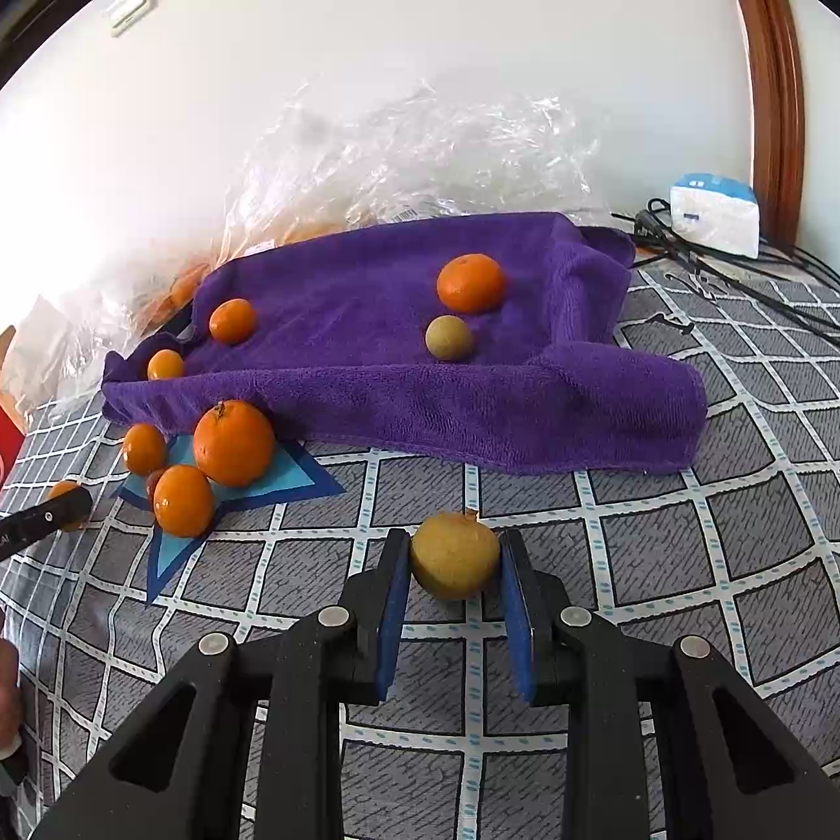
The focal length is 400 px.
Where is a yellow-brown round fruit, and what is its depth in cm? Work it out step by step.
Location: (455, 555)
Endpoints: (411, 556), (499, 554)
Span in the image = sqrt((499 - 411)**2 + (556 - 554)**2) = 88 px
Actual span ~ 2.4 cm
Depth = focal length * actual span / span in the image = 400 * 2.4 / 88 = 10.9 cm
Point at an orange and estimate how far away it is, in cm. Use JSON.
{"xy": [232, 441], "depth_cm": 15.7}
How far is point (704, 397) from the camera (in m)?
0.12
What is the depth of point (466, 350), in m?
0.20
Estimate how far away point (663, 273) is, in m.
0.24
